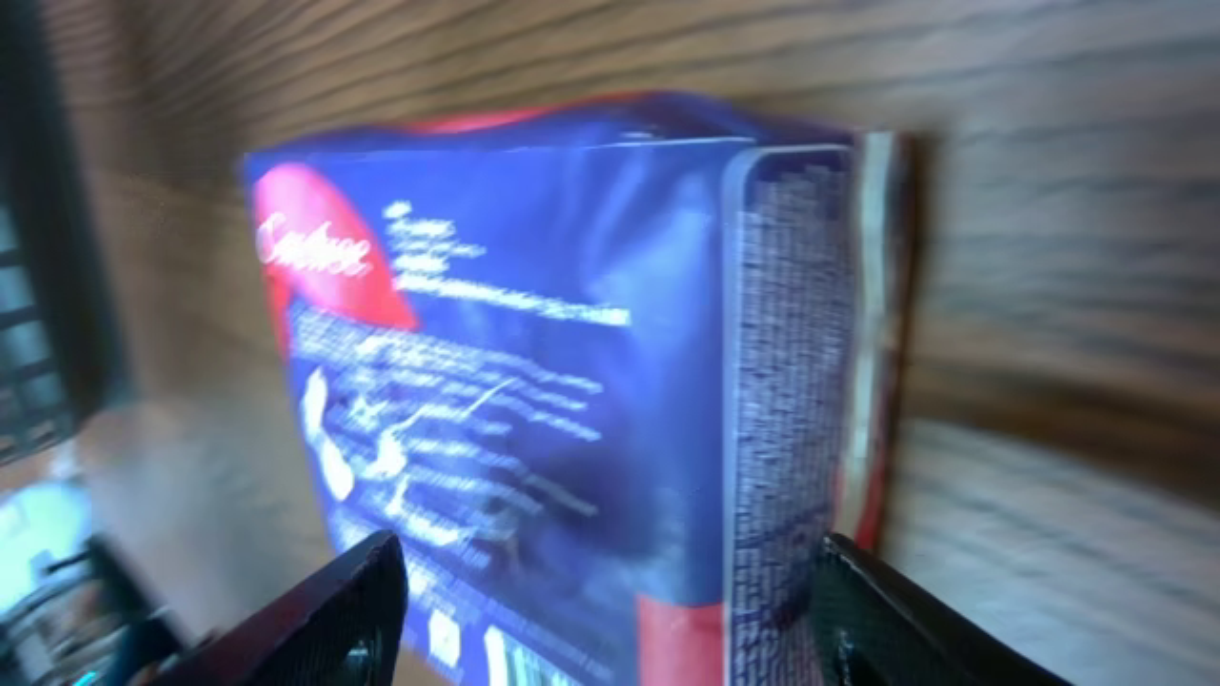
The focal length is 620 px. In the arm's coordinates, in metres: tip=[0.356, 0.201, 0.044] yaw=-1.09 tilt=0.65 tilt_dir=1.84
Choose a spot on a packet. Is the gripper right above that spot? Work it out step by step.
Packet: pixel (582, 282)
Where the gripper would land: (603, 567)
Error right in the image: about -0.003 m
Error up in the image: about 0.044 m
Image right, in the arm's axes = (cos(yaw), sin(yaw)) = (cos(-1.09), sin(-1.09)) = (0.462, -0.887)
Image up, in the arm's axes = (-sin(yaw), cos(yaw)) = (0.887, 0.462)
Move = error right * image right + error up * image up = -0.003 * (0.462, -0.887) + 0.044 * (0.887, 0.462) = (0.038, 0.023) m
Goal = tip + move = (0.356, 0.201) + (0.038, 0.023) = (0.394, 0.224) m
Distance to move = sqrt(0.038^2 + 0.023^2) = 0.044 m
Lined up (within 0.02 m)? 0.044 >= 0.02, so no
